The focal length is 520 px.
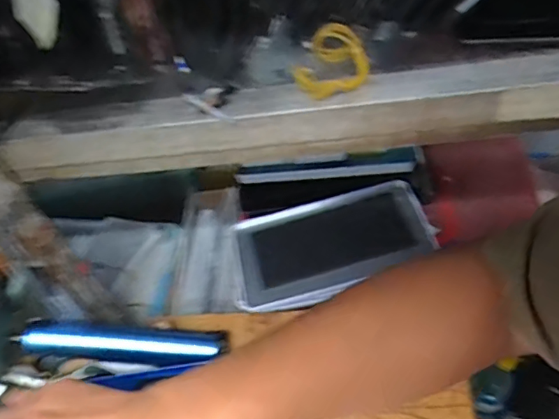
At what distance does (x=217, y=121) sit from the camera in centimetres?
29.8

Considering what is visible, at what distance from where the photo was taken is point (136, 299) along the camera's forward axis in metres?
0.603

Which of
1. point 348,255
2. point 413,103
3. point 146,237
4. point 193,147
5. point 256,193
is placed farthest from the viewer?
point 146,237

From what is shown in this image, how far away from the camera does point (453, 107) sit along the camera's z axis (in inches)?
11.05

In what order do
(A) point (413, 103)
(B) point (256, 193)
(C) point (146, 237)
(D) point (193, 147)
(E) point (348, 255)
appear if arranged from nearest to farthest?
(A) point (413, 103)
(D) point (193, 147)
(E) point (348, 255)
(B) point (256, 193)
(C) point (146, 237)

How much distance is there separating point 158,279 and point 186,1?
374 millimetres

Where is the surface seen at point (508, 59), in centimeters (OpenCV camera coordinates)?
(12.3, -8.1, 27.9)

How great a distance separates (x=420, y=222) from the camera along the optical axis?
1.550ft

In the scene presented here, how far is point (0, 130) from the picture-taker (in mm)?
322

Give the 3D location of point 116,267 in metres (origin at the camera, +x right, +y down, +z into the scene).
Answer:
(-0.192, 0.068, 0.612)

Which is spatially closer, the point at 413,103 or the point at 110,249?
the point at 413,103

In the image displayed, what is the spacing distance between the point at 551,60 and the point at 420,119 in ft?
0.238

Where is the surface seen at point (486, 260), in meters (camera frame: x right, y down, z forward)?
(0.130, 0.032, 0.325)

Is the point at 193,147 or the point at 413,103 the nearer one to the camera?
the point at 413,103

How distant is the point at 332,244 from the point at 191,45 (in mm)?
234

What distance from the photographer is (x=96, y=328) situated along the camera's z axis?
0.427 meters

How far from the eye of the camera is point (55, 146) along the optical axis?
1.043ft

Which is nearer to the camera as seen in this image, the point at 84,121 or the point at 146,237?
the point at 84,121

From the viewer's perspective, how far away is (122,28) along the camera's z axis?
0.325 meters

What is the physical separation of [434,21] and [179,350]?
30.7 cm

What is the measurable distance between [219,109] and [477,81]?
5.63 inches

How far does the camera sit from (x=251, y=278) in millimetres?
481

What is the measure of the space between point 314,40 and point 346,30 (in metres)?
0.026
